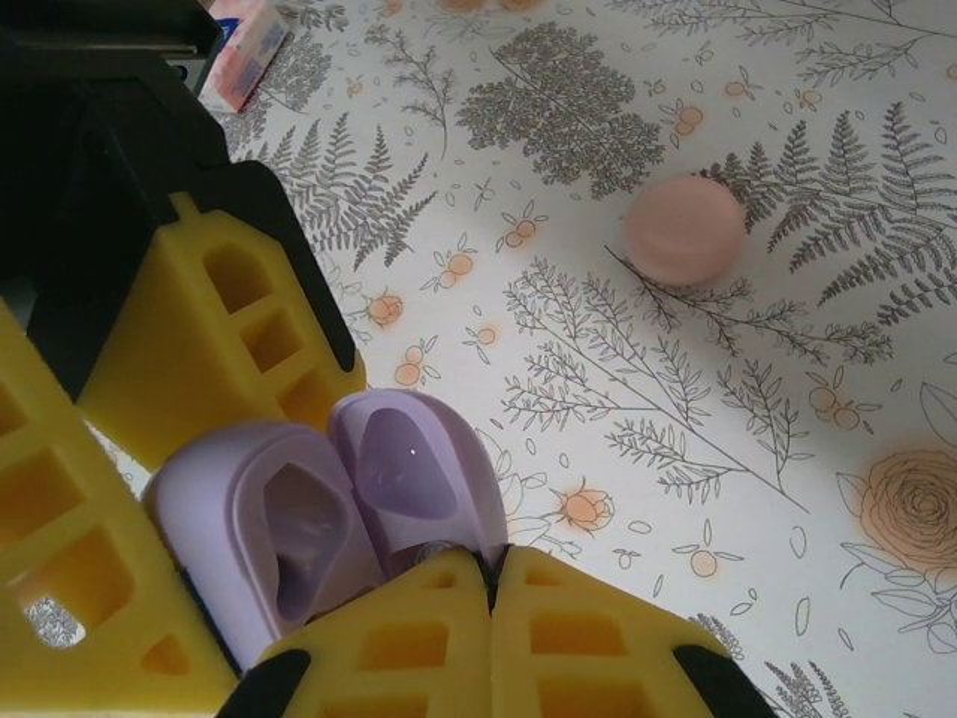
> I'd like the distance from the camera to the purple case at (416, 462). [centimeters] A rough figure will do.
8 cm
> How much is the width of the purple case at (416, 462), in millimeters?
21 mm
